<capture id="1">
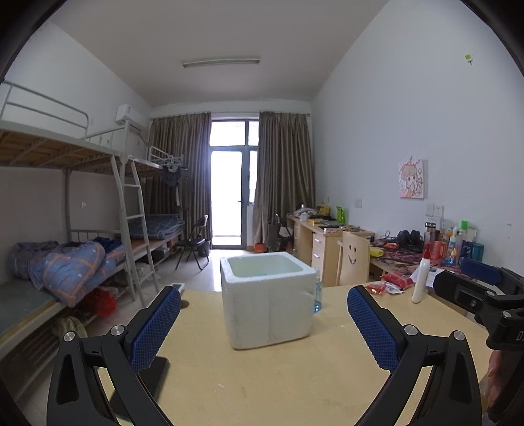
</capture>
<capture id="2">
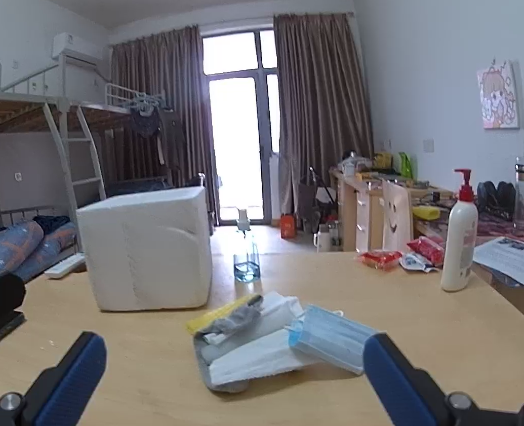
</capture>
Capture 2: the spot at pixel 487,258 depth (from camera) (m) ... 0.55
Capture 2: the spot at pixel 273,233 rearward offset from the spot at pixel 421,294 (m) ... 3.18
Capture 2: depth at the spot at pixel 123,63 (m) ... 3.66
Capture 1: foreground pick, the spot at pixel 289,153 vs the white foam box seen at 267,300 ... white foam box seen at 267,300
